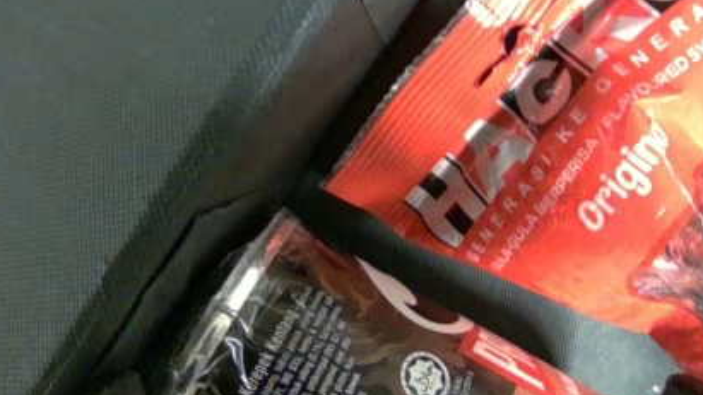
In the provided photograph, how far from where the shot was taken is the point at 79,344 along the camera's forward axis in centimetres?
9.4

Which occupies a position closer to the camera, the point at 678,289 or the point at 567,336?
the point at 678,289

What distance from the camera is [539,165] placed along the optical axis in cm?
12.0

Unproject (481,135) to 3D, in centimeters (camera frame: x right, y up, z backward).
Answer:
(3.0, 1.4, -12.8)

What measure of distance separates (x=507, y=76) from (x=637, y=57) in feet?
0.090

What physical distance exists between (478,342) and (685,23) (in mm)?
79

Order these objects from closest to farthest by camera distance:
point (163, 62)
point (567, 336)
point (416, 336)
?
point (163, 62)
point (416, 336)
point (567, 336)

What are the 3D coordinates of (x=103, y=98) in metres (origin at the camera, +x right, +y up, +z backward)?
(-0.039, 0.016, -0.091)

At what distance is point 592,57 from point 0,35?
0.110 m

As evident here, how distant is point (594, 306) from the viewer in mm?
125

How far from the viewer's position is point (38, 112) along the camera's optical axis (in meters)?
0.093

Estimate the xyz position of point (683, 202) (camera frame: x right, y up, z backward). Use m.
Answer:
(0.071, -0.001, -0.113)

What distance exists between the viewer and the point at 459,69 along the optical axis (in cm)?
12.3

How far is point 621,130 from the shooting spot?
11.1 centimetres

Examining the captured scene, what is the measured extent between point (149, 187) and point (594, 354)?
137 mm

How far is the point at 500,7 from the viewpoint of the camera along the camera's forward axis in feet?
0.388

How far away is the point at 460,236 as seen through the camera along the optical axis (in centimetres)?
13.1

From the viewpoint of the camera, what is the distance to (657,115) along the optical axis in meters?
0.111

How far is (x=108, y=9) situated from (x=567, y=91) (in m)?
0.089

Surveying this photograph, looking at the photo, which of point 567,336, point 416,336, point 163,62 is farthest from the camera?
point 567,336

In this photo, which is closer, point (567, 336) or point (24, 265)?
point (24, 265)

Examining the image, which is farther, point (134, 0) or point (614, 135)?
point (614, 135)
